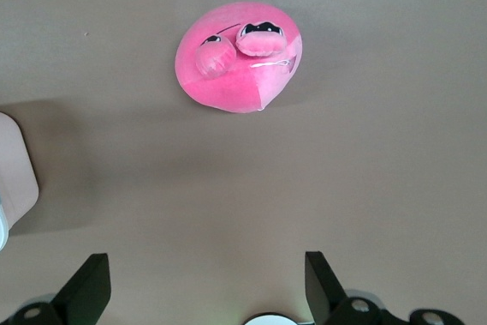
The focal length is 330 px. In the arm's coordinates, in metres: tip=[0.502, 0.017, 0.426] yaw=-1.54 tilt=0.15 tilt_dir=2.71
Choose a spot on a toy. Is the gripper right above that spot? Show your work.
Toy: pixel (237, 58)
Going straight down, the gripper lands at: (237, 110)
Error right in the image ≈ 0.005 m
Error up in the image ≈ 0.090 m
Image right, in the arm's axes = (cos(yaw), sin(yaw)) = (cos(-1.54), sin(-1.54)) = (0.031, -1.000)
Image up, in the arm's axes = (-sin(yaw), cos(yaw)) = (1.000, 0.031)
Move = error right · image right + error up · image up = 0.005 · (0.031, -1.000) + 0.090 · (1.000, 0.031) = (0.090, -0.002) m
New position = tip + move = (0.502, 0.017) + (0.090, -0.002) = (0.592, 0.015) m
Distance to move = √(0.090² + (-0.002)²) = 0.090 m
Lined up (within 0.02 m)? 0.090 ≥ 0.02, so no
